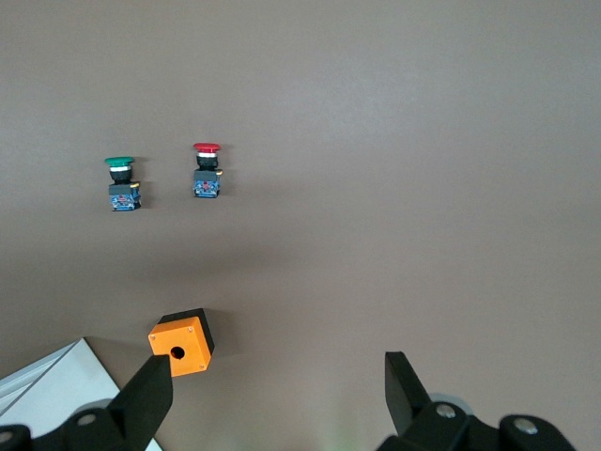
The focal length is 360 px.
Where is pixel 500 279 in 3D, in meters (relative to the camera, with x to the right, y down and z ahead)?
(0.331, 0.088, 0.606)

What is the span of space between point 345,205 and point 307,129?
0.13m

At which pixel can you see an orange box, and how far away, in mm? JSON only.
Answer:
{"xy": [180, 344], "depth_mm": 550}

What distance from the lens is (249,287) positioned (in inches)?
23.55

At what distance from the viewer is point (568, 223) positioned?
0.59 m

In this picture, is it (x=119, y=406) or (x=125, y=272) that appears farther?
(x=125, y=272)

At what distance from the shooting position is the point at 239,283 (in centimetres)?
59.6

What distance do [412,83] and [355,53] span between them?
9.5cm

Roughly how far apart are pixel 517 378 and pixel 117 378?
712mm

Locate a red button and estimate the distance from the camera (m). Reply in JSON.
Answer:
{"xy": [206, 169], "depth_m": 0.534}

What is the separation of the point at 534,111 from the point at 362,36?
285 mm

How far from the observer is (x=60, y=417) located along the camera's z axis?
497mm

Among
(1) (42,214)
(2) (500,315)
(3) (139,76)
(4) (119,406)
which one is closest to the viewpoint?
(4) (119,406)

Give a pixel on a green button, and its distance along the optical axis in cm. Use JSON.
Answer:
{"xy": [122, 182], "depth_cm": 53.6}

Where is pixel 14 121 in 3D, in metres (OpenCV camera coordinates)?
(-0.424, -0.155, 0.530)

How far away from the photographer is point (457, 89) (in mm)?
535

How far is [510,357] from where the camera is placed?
0.64 m

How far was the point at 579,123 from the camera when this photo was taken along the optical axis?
0.55 meters

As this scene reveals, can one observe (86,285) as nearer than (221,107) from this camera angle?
No

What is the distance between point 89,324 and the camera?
1.988 ft
